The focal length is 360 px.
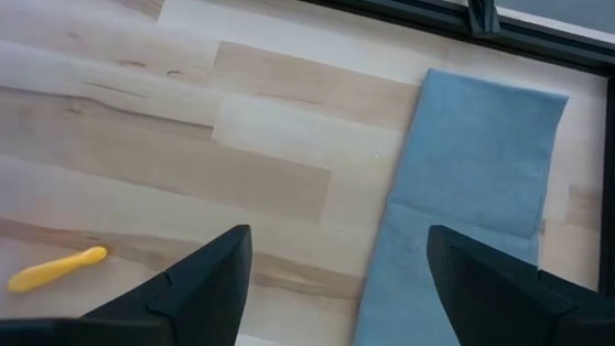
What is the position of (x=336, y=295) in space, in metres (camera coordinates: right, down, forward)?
(0.022, 0.091, 0.265)

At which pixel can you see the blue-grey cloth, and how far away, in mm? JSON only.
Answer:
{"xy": [473, 192], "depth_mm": 277}

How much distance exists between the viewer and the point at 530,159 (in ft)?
0.91

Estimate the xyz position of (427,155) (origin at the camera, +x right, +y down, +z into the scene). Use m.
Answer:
(0.094, -0.013, 0.282)

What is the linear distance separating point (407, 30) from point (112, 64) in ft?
0.81

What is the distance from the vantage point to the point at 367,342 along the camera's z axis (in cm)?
24.5

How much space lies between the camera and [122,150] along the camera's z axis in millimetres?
278

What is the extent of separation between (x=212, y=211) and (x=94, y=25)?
0.18 meters

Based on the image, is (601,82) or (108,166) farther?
(601,82)

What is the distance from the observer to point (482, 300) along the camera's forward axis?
0.08 meters

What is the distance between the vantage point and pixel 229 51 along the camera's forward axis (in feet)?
0.98

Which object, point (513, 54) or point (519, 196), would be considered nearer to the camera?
point (519, 196)

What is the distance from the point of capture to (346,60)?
0.997 feet

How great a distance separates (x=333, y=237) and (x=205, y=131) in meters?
0.13

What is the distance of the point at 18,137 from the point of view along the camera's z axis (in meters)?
0.28

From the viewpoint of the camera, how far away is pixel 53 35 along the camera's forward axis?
0.29 m

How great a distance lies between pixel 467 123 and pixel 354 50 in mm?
112
